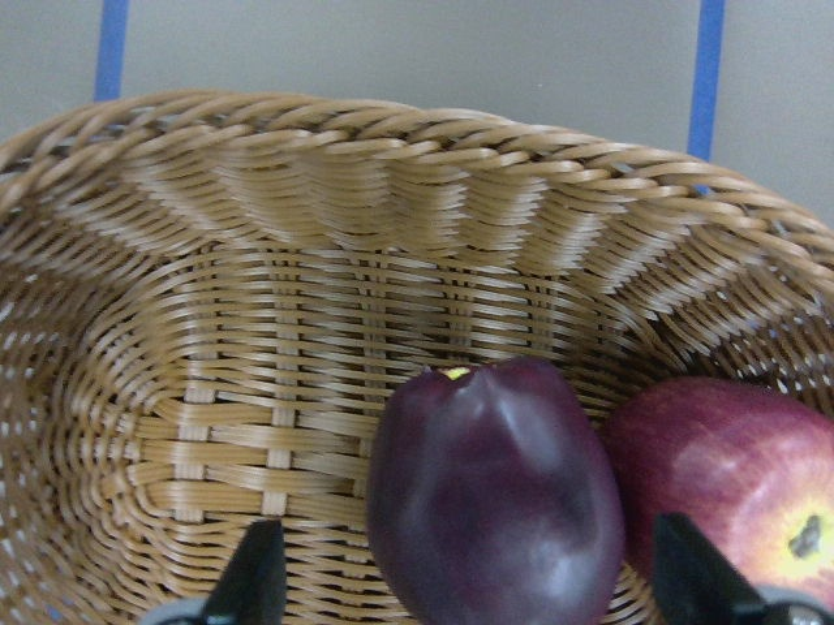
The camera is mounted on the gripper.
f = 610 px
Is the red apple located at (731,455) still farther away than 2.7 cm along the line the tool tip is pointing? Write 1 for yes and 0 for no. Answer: 0
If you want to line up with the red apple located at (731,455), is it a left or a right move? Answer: Right.
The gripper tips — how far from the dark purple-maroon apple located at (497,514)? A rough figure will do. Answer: 0.01 m.
